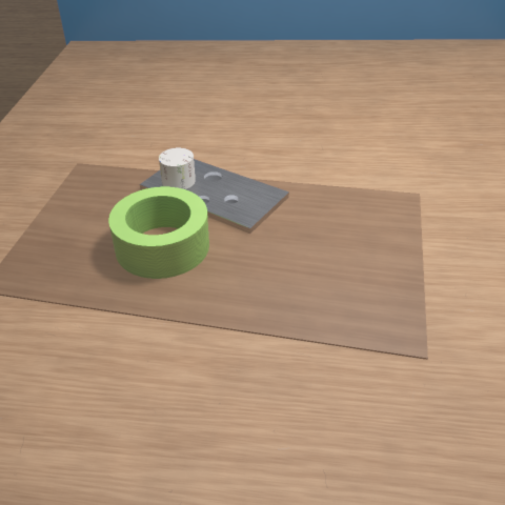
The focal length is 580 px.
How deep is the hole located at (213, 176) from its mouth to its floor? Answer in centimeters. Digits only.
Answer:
0.5
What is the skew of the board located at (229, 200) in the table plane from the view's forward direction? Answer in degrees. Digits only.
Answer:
57
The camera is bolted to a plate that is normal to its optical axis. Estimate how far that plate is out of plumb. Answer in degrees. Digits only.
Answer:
40
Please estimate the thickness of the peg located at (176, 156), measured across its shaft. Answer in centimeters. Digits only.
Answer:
4.6
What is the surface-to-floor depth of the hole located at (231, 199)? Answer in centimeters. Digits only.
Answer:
0.7
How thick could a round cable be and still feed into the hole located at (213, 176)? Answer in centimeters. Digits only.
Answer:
2.5
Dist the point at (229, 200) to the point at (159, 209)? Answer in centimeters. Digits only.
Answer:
10.3
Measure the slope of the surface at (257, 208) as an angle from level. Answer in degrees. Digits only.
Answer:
0
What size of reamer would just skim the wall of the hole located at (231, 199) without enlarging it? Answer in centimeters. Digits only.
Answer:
1.9
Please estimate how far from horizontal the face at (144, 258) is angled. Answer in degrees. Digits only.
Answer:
90
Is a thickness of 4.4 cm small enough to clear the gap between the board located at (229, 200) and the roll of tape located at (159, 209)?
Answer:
No.
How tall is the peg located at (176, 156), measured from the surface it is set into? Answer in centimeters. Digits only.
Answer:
3.8
